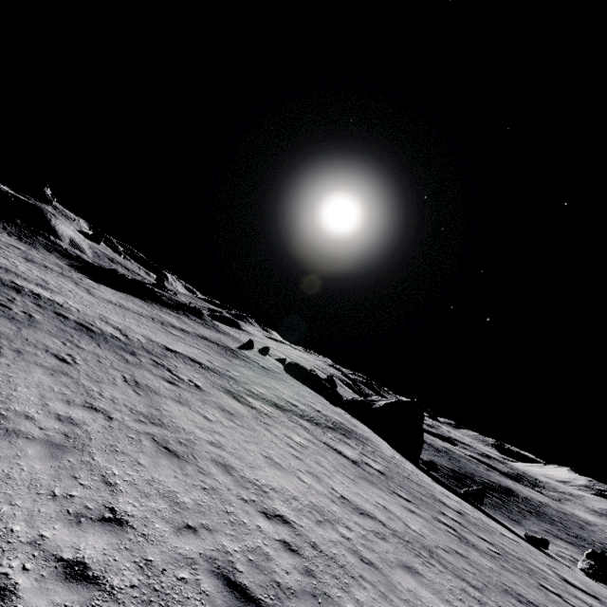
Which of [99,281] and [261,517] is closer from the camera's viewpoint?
[261,517]

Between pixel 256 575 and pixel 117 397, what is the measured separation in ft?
22.2

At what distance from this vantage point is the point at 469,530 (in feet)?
45.9

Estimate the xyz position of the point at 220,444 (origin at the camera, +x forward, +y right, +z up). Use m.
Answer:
(10.03, -2.74, -4.66)

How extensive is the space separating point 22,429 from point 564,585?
67.2ft

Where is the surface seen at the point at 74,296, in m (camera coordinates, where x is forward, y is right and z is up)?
(22.08, -16.66, 0.52)

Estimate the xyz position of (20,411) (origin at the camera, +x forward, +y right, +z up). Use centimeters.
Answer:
(661, -617, -235)

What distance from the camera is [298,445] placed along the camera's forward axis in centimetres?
1408

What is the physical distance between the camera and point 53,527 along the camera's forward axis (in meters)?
4.44

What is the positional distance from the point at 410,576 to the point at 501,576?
18.7ft

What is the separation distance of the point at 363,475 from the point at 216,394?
8.23 m

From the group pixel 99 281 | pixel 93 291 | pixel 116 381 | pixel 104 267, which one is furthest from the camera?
pixel 104 267

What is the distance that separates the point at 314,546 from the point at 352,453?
35.6 ft

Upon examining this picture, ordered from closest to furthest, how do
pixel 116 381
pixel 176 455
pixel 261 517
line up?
pixel 261 517
pixel 176 455
pixel 116 381

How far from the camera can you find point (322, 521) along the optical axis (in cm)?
848

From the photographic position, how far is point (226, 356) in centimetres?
3003

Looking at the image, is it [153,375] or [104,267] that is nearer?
[153,375]

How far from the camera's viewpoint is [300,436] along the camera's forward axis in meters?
15.6

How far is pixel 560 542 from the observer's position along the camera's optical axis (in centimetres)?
4722

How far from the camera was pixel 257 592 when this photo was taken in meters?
5.11

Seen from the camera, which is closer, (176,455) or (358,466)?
(176,455)

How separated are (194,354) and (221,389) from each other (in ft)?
24.5

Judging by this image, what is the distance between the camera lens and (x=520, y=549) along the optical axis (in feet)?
49.1
